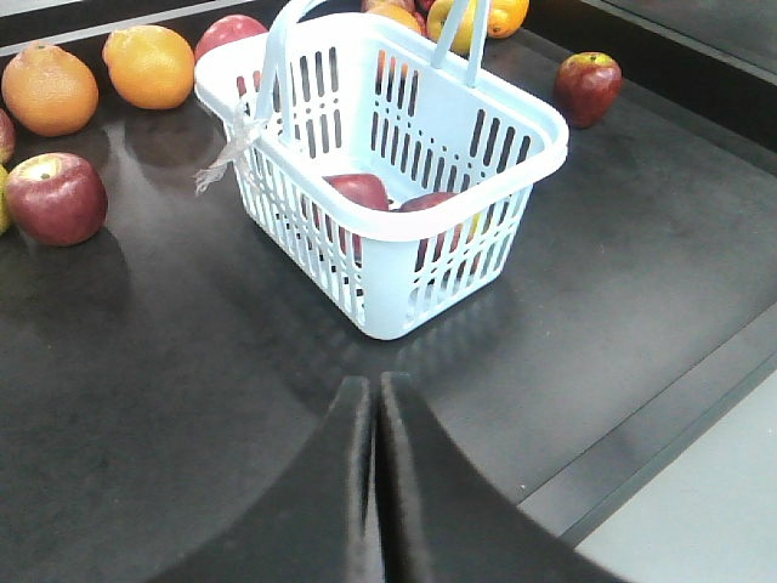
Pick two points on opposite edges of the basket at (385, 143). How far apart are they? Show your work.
Actual size ≈ 23.5 cm
Edges: (260, 225), (492, 74)
Apparent size = sqrt((492 - 260)^2 + (225 - 74)^2) = 277 px
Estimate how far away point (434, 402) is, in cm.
44.0
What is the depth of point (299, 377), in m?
0.45
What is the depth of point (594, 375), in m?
0.46
